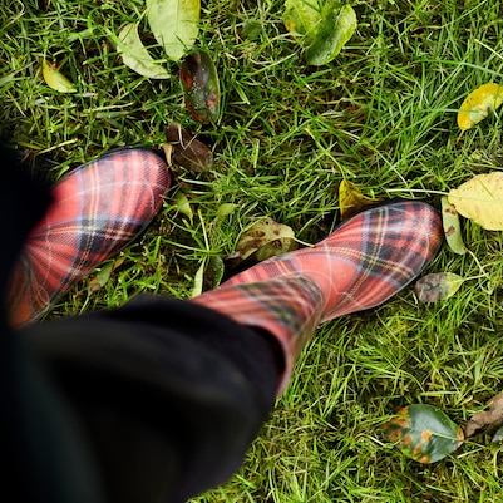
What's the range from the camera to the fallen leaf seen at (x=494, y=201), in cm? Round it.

99

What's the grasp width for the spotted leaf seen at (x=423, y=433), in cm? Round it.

6

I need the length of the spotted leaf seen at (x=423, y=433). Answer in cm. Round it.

8

